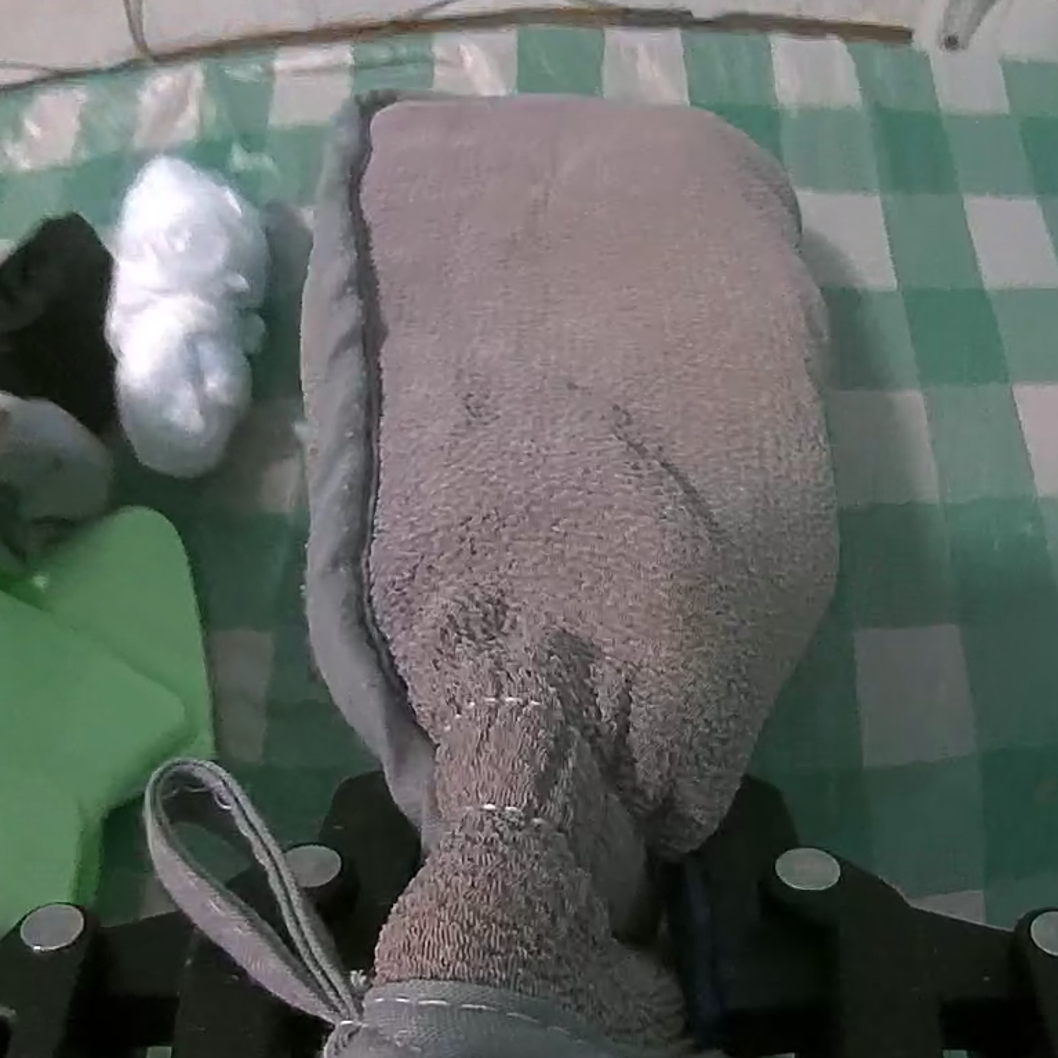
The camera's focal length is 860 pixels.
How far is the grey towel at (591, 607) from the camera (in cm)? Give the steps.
Physical size ≈ 6.7 cm
Edges: (308, 614), (829, 602)
Size in the image = √((829 − 308)² + (614 − 602)²) = 521 px
Distance = focal length × physical size / size in the image = 860 × 6.7 / 521 = 11.1 cm
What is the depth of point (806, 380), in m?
0.122
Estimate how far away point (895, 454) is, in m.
0.222
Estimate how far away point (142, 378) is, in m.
0.205
